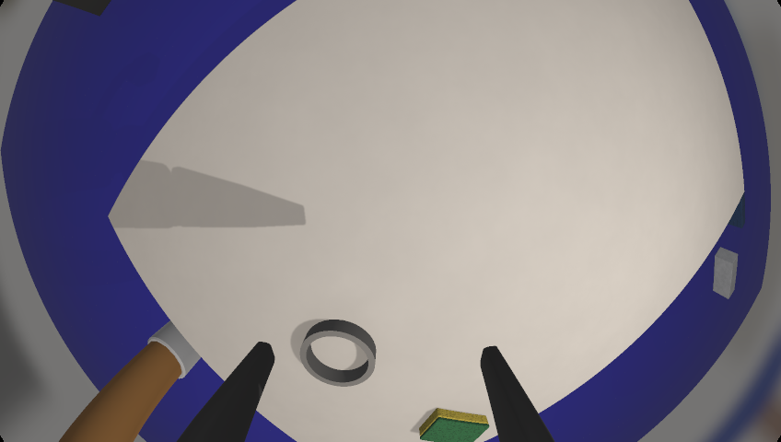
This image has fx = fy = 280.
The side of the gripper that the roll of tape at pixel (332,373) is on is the left.
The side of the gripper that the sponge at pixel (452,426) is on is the right.
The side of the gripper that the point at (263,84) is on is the left.
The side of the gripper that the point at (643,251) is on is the right.
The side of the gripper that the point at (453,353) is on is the right.
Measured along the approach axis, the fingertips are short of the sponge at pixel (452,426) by 134 mm.
